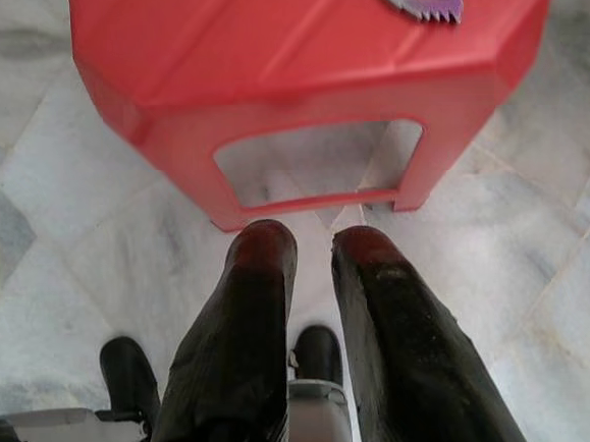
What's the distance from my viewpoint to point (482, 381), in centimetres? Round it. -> It's roughly 6cm from the lens.
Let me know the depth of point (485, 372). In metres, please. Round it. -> 0.06m or so.
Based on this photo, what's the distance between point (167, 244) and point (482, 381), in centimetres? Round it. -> The distance is about 63cm.
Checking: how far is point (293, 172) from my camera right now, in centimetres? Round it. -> The depth is 65cm.
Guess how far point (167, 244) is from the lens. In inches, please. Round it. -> The depth is 26in.
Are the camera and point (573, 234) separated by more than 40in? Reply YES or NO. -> NO
